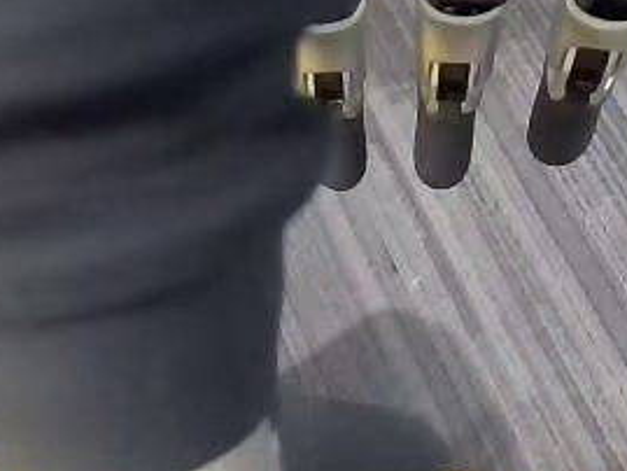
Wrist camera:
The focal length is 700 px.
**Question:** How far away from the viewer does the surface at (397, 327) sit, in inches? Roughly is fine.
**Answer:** 27 inches

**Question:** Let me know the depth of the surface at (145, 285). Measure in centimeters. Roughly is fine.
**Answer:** 5 centimeters

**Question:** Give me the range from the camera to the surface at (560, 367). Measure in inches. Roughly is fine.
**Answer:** 23 inches

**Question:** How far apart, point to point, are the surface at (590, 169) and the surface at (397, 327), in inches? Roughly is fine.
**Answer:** 9 inches

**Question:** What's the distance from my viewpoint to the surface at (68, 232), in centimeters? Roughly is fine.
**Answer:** 5 centimeters

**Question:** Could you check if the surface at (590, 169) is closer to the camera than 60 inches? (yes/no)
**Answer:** yes

